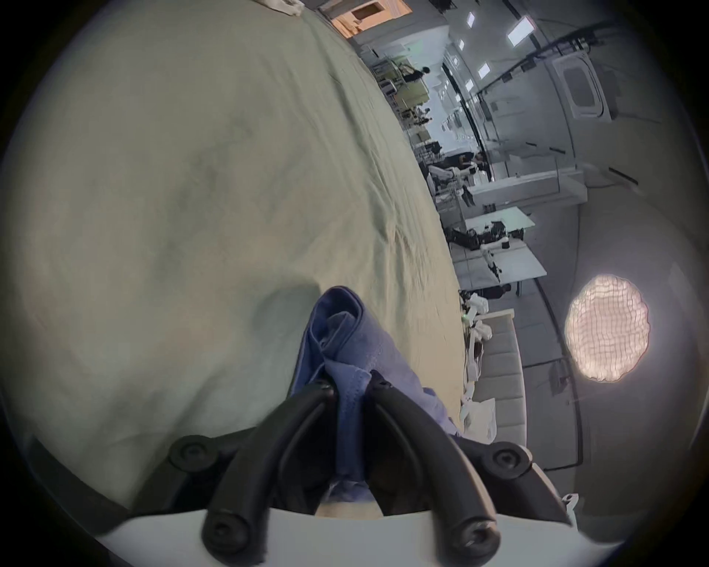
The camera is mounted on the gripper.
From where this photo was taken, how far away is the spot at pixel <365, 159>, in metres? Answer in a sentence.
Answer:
The camera is separated from the spot at pixel <365, 159> by 0.223 metres.
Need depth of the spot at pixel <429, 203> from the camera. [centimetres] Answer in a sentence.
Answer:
The range from the camera to the spot at pixel <429, 203> is 76.0 centimetres.
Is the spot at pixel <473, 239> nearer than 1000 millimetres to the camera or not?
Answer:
No.
